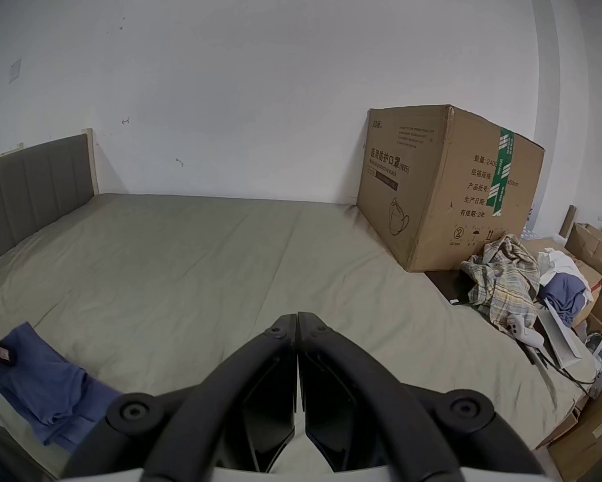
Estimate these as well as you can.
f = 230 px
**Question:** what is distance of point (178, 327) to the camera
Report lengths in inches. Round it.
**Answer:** 16 in.

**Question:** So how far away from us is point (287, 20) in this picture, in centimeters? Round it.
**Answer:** 73 cm.

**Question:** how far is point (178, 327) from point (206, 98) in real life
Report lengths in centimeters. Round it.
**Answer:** 98 cm.

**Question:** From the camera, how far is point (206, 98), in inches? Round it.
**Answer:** 35 in.

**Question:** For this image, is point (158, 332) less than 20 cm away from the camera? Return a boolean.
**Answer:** False

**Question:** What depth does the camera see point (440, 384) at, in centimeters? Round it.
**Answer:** 34 cm.

